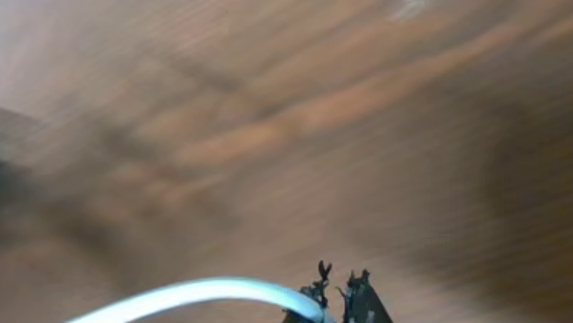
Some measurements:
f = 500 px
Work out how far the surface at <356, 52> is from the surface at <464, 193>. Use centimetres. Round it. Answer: 8
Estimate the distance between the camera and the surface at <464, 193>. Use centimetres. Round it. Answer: 19
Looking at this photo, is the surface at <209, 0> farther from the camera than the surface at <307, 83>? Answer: Yes.
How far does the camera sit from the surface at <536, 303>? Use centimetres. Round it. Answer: 16
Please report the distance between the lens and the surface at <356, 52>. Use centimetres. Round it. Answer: 23
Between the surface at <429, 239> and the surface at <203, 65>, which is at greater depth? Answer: surface at <203, 65>
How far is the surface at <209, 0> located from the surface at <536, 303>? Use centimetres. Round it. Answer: 22
